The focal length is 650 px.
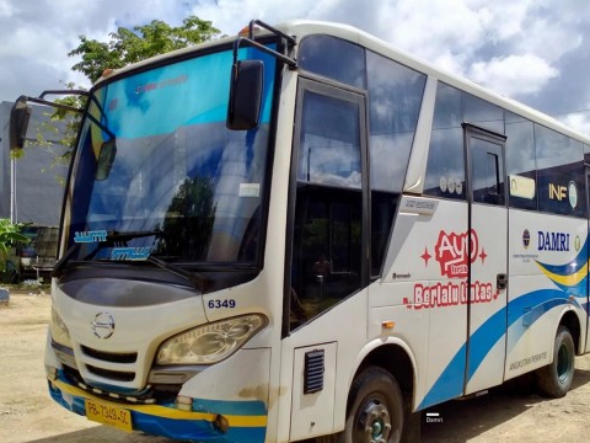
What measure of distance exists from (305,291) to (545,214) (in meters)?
4.24

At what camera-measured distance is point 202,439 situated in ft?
12.5

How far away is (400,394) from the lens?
16.2 feet

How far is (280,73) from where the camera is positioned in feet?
13.1

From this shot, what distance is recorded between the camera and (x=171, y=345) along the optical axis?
12.7ft

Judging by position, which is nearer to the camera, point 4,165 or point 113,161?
point 113,161

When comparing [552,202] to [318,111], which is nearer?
[318,111]

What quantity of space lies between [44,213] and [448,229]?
1351 inches

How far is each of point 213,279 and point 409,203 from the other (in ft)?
6.13

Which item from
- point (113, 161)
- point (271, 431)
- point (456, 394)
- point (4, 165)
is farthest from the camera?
point (4, 165)

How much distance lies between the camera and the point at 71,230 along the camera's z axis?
483cm

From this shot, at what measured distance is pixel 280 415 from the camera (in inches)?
151

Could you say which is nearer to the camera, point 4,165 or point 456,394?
point 456,394

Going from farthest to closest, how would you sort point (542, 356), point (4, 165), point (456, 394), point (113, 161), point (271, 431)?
1. point (4, 165)
2. point (542, 356)
3. point (456, 394)
4. point (113, 161)
5. point (271, 431)

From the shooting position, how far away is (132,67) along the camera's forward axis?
485cm

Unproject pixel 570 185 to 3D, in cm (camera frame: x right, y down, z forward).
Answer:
(338, -44, 800)

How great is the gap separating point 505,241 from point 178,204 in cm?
361

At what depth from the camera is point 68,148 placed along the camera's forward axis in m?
22.7

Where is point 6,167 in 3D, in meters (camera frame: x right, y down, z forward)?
(-15.60, -2.89, 35.13)

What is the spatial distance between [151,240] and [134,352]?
708 mm

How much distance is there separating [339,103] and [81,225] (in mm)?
2058

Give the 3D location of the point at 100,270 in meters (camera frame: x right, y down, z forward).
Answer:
(-1.32, 0.33, 4.40)

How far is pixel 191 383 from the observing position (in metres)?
3.77
